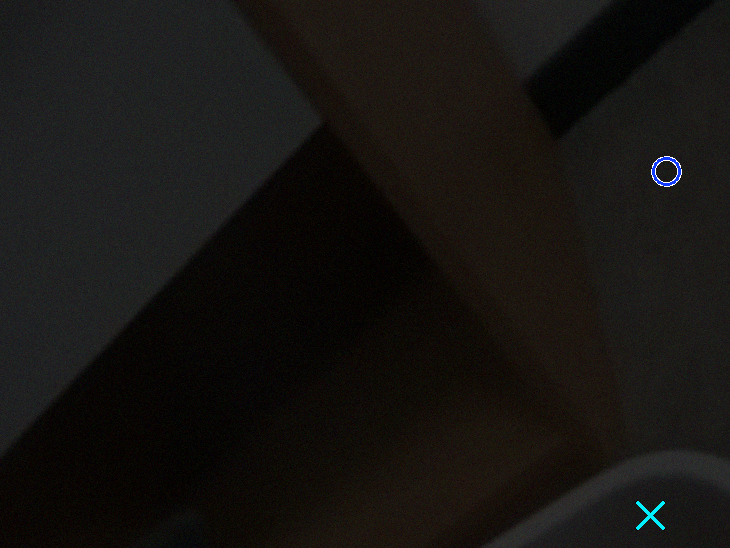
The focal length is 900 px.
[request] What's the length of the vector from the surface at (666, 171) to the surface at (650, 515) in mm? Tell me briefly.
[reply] Looks like 504 mm.
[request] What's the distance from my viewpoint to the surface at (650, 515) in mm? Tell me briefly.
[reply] About 219 mm.
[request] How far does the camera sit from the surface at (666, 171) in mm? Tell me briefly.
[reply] Its depth is about 684 mm.
